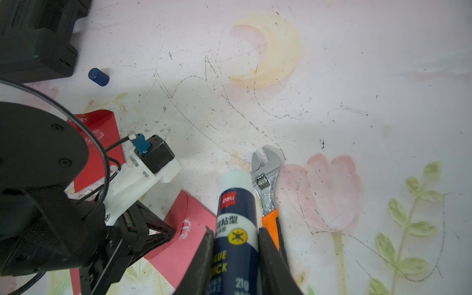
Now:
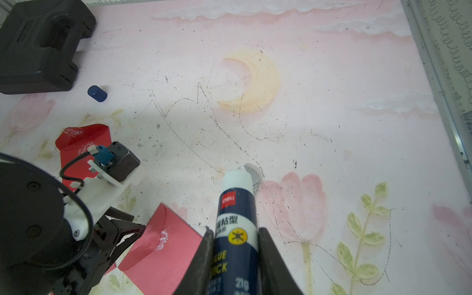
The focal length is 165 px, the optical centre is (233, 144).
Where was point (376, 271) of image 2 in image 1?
[425, 265]
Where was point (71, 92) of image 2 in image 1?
[73, 78]
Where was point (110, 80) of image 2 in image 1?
[111, 61]
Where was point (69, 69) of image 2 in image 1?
[68, 53]
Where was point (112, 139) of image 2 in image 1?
[118, 126]
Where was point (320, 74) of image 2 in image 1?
[351, 34]
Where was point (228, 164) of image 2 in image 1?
[244, 147]
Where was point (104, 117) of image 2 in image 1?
[108, 102]
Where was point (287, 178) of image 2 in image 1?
[313, 160]
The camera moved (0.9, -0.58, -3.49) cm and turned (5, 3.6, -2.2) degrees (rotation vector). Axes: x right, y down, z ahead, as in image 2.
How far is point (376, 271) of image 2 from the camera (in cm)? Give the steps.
Same point in image 1: (425, 265)
Lens distortion: small, but non-square pixels can throw off triangulation
Estimated depth ≈ 23.0 cm
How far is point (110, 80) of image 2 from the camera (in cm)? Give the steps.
Same point in image 1: (111, 61)
Lens distortion: small, but non-square pixels can throw off triangulation
Estimated depth ≈ 39.7 cm
